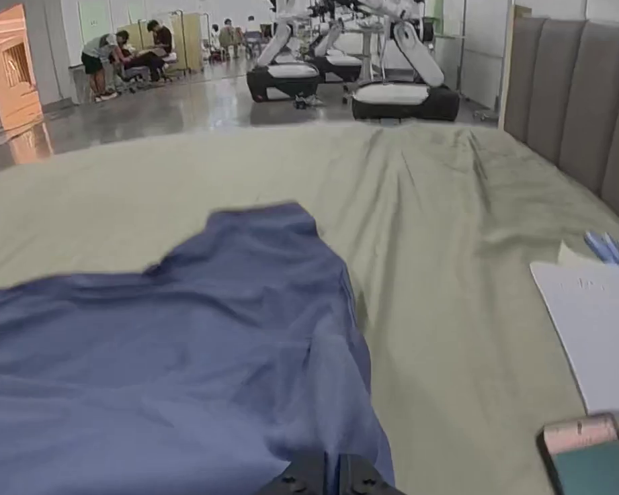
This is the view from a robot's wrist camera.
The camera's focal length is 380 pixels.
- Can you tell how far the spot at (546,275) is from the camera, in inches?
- 15.6 inches
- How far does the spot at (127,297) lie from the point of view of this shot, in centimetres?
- 37.9 centimetres
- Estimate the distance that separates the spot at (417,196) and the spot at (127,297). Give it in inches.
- 17.3 inches
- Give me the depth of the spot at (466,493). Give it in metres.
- 0.203 metres
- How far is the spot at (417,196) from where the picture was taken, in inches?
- 23.1 inches
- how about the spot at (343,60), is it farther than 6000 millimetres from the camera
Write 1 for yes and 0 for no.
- 0
